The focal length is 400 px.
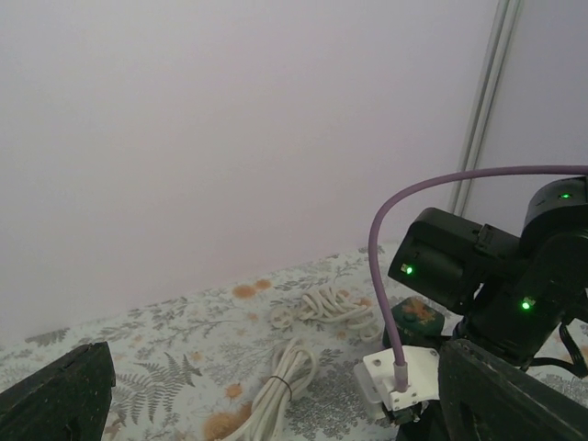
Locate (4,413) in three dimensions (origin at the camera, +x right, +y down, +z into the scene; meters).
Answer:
(-0.045, 0.030, 0.058)

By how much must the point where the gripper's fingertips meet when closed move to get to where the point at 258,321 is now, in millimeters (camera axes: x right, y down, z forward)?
(-52, 124, 530)

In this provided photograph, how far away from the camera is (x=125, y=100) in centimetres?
48.9

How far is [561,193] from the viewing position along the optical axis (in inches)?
11.66

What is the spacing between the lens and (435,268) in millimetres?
331

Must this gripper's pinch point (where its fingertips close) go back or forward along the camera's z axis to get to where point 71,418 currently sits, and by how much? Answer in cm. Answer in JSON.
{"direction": "back", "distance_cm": 1.9}

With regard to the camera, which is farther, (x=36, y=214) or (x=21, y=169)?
(x=36, y=214)

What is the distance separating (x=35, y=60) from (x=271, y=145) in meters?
0.334

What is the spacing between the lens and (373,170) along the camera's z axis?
775mm

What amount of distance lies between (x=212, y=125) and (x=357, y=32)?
27.2cm

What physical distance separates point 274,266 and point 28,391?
68.7 cm

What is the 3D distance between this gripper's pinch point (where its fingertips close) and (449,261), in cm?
26.7

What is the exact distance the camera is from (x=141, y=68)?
19.02 inches

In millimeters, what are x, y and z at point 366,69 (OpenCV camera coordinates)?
(118, -249, 663)

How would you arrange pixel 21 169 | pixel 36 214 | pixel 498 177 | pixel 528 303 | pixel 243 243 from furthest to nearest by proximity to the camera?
pixel 498 177 > pixel 243 243 > pixel 36 214 > pixel 21 169 > pixel 528 303

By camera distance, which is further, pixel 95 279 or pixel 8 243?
pixel 95 279

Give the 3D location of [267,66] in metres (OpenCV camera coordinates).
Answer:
(-0.039, -0.222, 0.570)

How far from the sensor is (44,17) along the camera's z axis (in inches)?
16.14

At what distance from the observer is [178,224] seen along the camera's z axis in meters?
0.605

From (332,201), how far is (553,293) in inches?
18.94

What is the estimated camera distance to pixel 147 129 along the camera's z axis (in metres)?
0.518

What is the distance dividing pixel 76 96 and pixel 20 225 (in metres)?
0.183

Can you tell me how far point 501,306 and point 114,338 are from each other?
1.668ft

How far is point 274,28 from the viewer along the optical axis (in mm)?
550

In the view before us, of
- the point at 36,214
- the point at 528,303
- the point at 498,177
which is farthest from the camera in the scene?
the point at 498,177

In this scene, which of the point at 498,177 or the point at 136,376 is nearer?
the point at 136,376

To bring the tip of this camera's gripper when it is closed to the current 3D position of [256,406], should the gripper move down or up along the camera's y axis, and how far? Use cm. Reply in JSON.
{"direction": "down", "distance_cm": 17.5}
